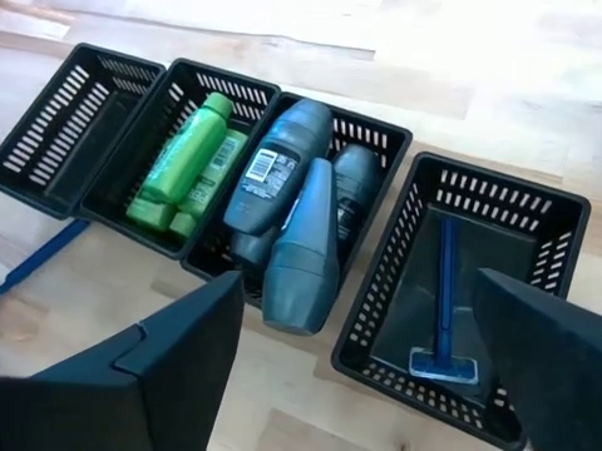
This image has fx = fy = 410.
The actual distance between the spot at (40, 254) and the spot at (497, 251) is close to 39.2 centimeters.
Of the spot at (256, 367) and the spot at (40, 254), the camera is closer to the spot at (256, 367).
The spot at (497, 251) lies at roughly 29.2 centimeters from the camera.
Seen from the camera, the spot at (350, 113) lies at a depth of 30.1 centimeters.
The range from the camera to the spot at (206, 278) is 28.5 centimeters.
